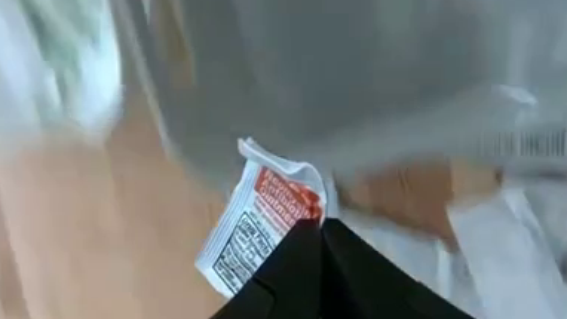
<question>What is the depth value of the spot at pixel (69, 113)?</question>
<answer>25 centimetres</answer>
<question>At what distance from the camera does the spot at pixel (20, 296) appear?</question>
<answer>31 centimetres</answer>
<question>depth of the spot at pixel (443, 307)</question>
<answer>7 centimetres</answer>
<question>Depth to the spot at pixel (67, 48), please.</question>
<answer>24 centimetres</answer>
